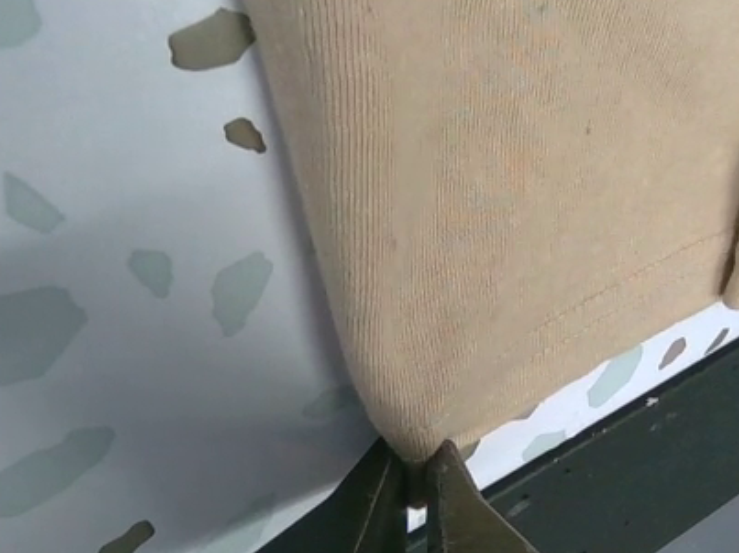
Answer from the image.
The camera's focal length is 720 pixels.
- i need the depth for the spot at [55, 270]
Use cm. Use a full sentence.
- The spot at [55, 270] sits 9.2 centimeters from the camera.
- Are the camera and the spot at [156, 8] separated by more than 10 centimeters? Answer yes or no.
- no
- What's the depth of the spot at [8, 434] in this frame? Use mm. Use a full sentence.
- Seen from the camera, the spot at [8, 434] lies at a depth of 102 millimeters.
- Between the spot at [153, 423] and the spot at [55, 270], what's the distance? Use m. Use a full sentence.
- The vector from the spot at [153, 423] to the spot at [55, 270] has a length of 0.032 meters.
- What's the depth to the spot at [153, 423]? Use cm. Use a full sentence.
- From where the picture was taken, the spot at [153, 423] is about 11.4 centimeters away.
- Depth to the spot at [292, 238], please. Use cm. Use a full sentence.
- The depth of the spot at [292, 238] is 10.6 centimeters.
